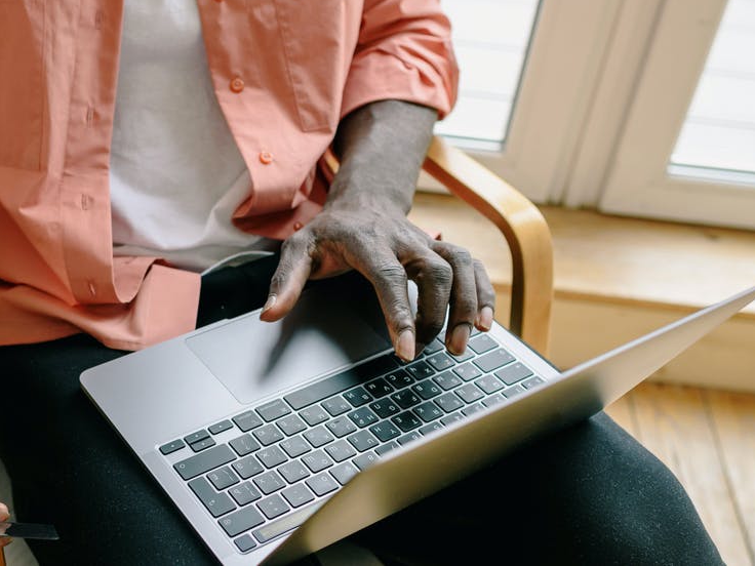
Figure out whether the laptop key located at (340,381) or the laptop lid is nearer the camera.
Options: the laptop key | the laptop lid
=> the laptop lid
